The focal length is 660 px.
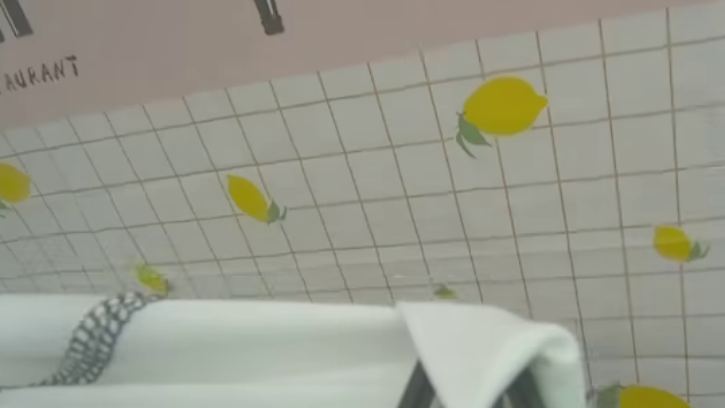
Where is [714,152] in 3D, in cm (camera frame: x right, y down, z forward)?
(27.4, -4.1, 49.5)

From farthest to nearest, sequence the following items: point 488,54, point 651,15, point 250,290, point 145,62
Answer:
1. point 250,290
2. point 145,62
3. point 488,54
4. point 651,15

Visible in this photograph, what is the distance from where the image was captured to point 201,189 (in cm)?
70.8

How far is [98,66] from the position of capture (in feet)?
2.237

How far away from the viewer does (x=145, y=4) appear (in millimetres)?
629

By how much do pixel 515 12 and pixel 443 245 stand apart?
0.729 ft

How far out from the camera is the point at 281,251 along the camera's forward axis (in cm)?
70.8

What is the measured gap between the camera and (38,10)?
2.220 feet

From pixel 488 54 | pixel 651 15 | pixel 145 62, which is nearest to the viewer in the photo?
pixel 651 15

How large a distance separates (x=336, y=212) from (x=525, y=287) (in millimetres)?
196

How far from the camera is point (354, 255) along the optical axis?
2.211ft

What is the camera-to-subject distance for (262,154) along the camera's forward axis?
2.159 ft

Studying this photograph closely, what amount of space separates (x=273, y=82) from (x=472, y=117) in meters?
0.181

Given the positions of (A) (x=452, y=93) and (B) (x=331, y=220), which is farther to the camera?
(B) (x=331, y=220)

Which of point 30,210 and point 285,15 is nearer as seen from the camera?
point 285,15

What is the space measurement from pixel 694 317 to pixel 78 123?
63.1cm

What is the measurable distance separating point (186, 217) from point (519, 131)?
0.372 m

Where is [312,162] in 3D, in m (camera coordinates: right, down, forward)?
(-0.044, -0.037, 0.641)

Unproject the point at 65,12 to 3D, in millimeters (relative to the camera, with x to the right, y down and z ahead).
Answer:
(-268, -172, 667)

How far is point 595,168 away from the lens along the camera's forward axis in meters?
0.538

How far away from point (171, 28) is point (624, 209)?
0.426m

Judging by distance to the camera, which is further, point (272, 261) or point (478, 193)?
point (272, 261)

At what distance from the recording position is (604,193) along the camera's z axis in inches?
21.39
